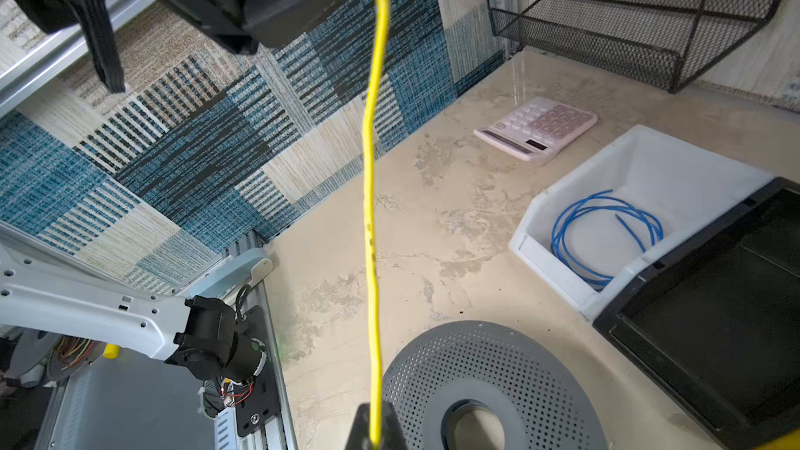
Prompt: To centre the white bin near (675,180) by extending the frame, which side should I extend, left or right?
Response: right

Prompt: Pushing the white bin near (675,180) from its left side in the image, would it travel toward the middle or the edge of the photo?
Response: the edge

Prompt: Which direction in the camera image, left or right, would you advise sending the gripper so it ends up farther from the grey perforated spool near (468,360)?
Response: left

